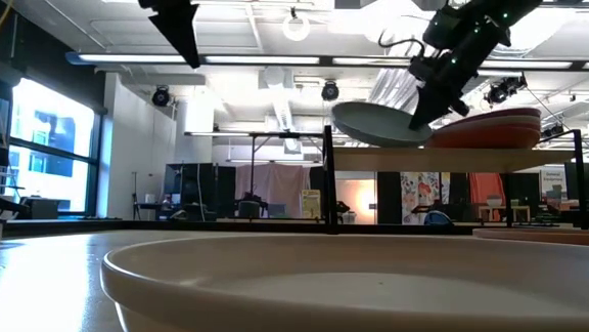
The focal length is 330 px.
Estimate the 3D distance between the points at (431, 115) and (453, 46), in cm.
14.5
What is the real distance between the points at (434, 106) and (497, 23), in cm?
17.3
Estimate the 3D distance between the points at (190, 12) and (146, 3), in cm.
7.1
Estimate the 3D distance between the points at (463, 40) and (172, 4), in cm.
47.8
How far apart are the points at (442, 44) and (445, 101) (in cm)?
11.0
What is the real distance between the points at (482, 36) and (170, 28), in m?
0.496
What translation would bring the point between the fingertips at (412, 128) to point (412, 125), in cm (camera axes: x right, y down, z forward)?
-0.1, -0.5, -0.4
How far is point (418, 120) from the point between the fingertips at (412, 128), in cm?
2.2
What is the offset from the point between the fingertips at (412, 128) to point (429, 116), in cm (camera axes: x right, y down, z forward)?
2.4, -1.8, -2.9
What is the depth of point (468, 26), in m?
0.602
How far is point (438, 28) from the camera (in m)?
0.629
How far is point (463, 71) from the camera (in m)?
0.589
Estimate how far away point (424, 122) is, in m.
0.639
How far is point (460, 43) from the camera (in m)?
0.592
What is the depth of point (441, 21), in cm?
62.6
